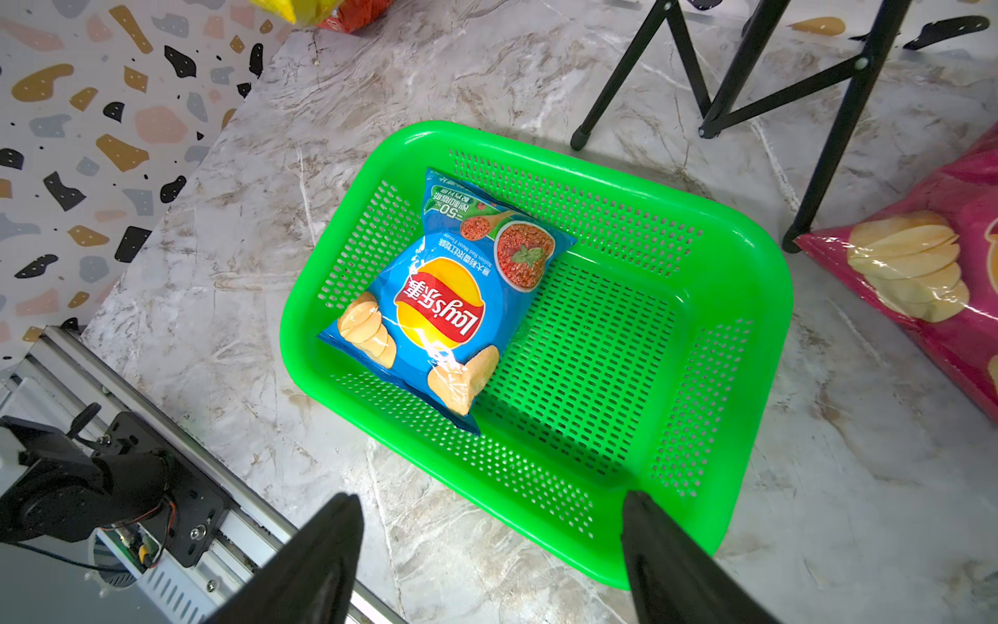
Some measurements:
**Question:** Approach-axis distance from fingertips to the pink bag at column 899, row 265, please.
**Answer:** ~198 mm

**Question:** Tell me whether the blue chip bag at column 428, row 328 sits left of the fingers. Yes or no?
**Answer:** yes

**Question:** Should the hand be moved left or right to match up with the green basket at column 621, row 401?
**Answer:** right

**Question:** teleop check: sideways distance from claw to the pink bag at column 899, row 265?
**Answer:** 317 mm right

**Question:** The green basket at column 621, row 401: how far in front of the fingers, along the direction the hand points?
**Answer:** ~199 mm

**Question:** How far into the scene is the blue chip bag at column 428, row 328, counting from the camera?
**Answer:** ~303 mm

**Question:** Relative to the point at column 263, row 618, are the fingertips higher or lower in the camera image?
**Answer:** higher

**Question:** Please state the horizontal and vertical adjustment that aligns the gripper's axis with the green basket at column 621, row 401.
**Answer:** 122 mm right, then 132 mm down

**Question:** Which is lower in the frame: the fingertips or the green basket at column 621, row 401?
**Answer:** the fingertips

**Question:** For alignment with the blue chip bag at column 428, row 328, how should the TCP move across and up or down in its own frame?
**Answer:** 57 mm left, then 60 mm down

